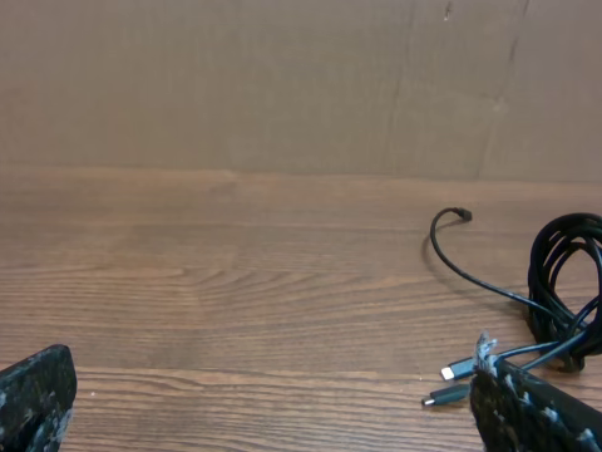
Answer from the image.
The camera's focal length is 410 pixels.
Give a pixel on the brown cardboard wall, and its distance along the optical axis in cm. (x=252, y=75), 54.1 cm
